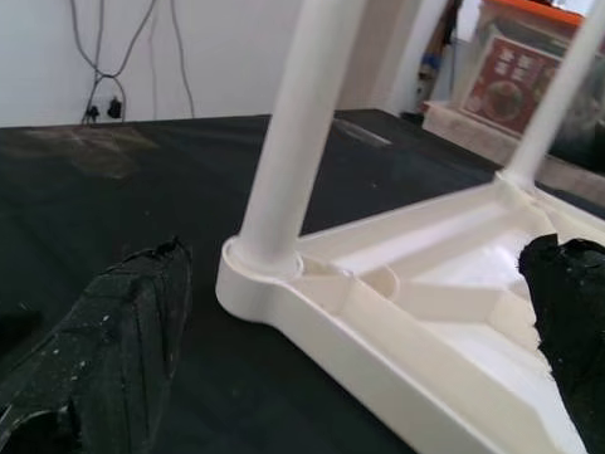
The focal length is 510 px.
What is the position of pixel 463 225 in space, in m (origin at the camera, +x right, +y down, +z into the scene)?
(0.164, -0.002, 0.519)

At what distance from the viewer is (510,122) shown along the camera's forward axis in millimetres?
1134

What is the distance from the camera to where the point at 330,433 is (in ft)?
0.873

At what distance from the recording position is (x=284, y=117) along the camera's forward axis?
0.913 ft

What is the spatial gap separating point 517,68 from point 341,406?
3.421 ft

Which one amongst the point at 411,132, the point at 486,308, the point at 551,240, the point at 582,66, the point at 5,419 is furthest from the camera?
the point at 411,132

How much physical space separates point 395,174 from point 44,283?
18.40 inches

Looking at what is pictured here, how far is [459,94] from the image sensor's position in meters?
1.201

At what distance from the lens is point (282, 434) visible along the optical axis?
0.843 ft

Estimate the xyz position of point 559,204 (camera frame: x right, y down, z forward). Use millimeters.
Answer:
(332, -30, 653)

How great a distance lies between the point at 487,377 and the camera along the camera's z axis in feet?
0.939

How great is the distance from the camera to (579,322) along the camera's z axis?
8.3cm

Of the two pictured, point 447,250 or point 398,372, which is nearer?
point 398,372

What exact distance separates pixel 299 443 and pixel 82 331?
20.7 centimetres

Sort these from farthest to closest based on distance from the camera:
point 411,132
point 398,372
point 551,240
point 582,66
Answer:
point 411,132 > point 582,66 > point 398,372 > point 551,240

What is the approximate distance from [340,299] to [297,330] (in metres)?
0.036

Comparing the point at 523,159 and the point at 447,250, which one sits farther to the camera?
the point at 523,159

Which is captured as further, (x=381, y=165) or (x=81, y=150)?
(x=381, y=165)

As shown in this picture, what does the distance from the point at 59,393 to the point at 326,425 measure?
22.8 cm

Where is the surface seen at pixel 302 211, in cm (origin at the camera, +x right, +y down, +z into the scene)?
(0.0, -1.0, 31.4)

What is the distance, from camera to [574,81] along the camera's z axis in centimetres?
60.7

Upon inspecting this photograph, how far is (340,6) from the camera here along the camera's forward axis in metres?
0.249

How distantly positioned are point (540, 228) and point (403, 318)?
360 mm
